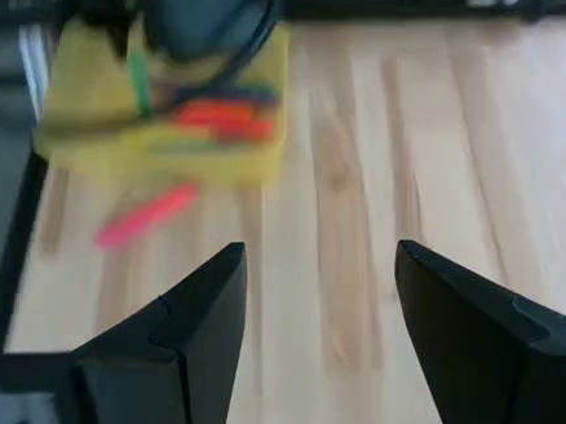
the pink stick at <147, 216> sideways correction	Left by 0.128m.
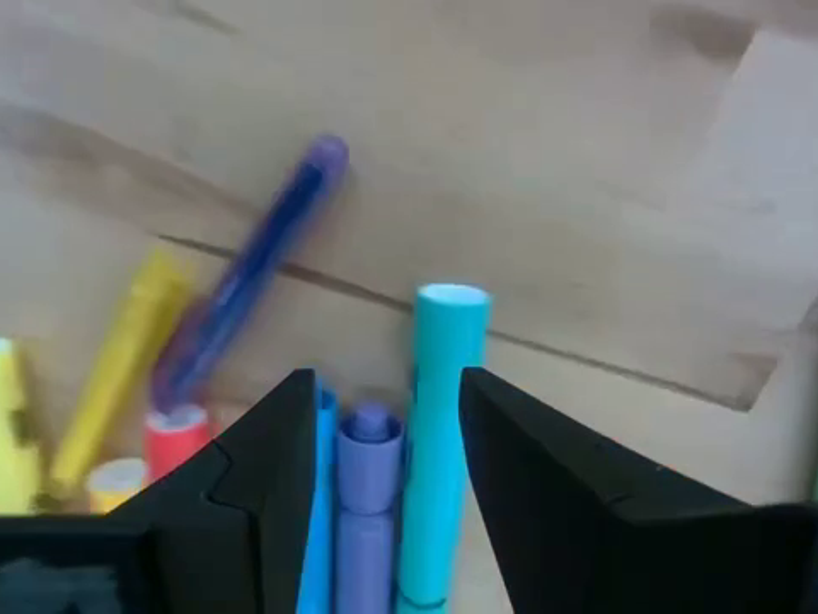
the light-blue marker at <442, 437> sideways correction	Right by 0.014m.
